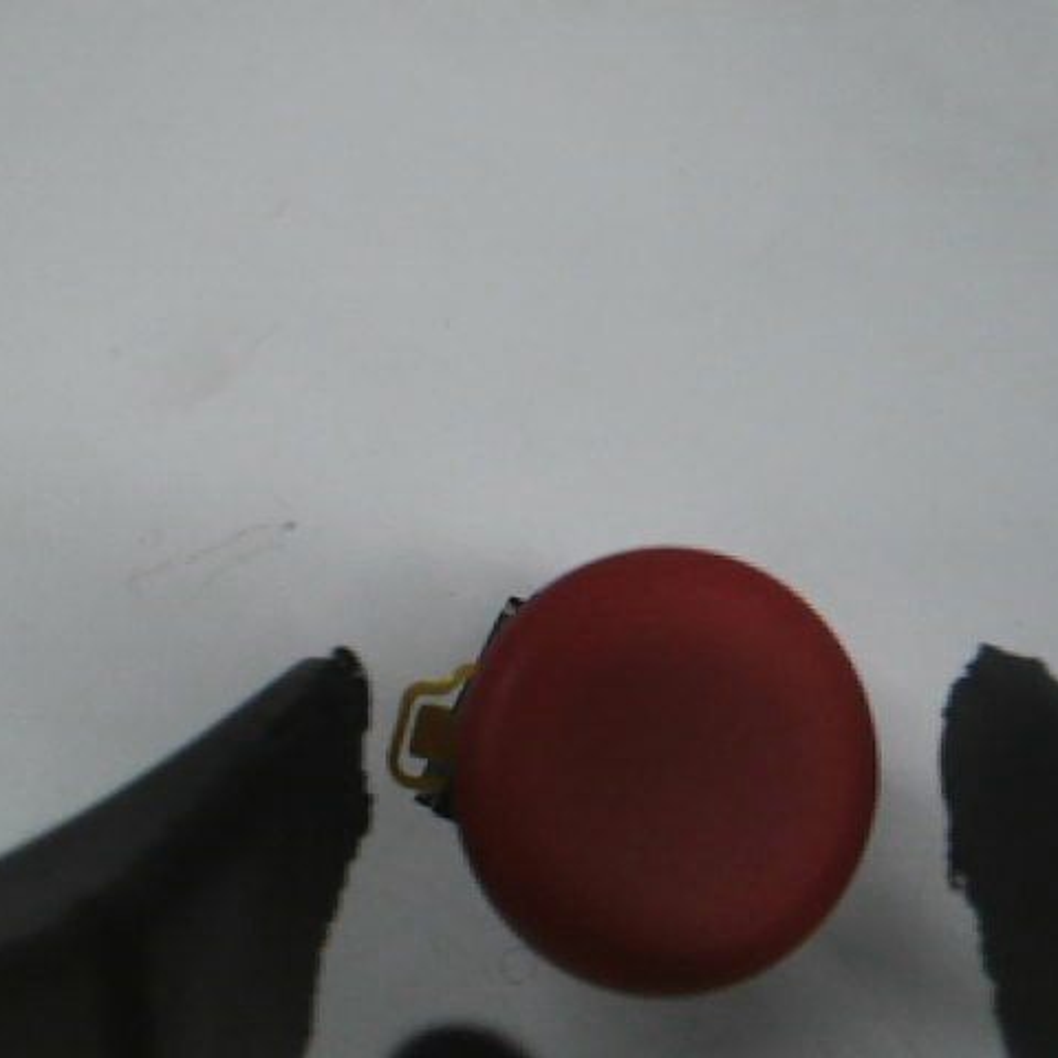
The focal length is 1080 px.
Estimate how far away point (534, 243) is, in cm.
18.8
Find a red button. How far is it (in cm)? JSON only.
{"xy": [664, 787], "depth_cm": 9.5}
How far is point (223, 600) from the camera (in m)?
0.166
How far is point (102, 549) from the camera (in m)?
0.165
